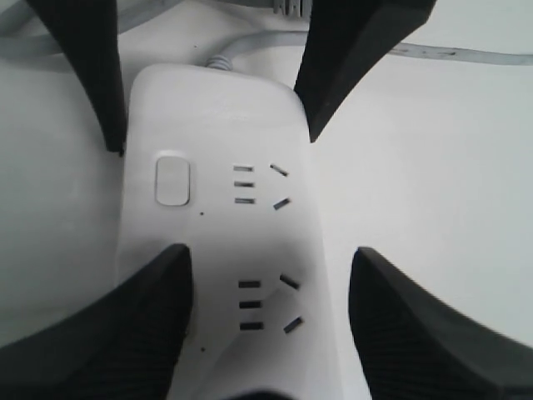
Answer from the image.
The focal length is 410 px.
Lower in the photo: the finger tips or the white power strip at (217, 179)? The finger tips
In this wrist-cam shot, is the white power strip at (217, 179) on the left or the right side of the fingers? Left
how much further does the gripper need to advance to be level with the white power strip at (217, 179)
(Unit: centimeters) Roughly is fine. 2 cm
